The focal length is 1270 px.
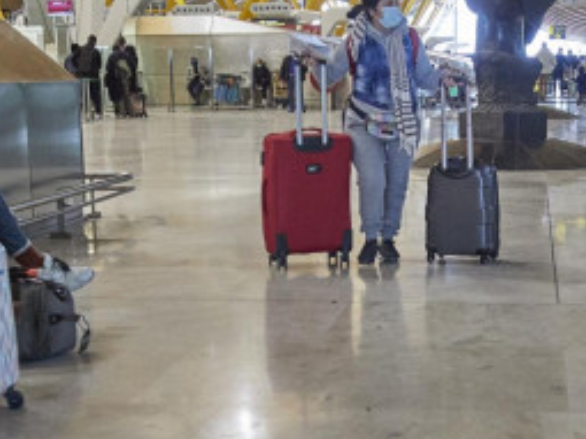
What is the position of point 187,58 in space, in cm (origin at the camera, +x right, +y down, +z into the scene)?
(-350, -532, 4184)

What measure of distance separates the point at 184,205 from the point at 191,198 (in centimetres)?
53

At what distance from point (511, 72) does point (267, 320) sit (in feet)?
30.2

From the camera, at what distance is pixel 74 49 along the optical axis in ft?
98.7

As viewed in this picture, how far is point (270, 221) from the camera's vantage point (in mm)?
7036

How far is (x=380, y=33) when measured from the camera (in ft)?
23.1

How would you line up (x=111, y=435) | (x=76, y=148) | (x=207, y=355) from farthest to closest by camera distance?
(x=76, y=148)
(x=207, y=355)
(x=111, y=435)

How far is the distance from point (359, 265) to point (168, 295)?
4.46ft

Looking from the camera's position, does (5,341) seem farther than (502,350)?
No

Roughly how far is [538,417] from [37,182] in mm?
5291

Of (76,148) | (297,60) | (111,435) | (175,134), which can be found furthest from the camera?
(175,134)

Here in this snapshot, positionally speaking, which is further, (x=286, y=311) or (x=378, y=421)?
(x=286, y=311)

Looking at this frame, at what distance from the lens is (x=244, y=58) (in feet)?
139

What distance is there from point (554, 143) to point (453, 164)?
23.4 feet

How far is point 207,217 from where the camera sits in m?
9.50

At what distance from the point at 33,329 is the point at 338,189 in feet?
8.29

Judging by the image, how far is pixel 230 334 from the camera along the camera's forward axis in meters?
5.37

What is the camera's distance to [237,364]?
482 centimetres

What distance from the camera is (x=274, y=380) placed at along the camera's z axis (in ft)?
15.0

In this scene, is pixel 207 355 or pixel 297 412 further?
pixel 207 355

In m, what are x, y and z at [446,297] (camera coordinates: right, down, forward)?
(0.74, 0.38, 6.19)

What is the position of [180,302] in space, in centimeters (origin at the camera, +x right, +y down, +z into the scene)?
(-54, 40, 610)

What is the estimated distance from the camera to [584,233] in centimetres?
848
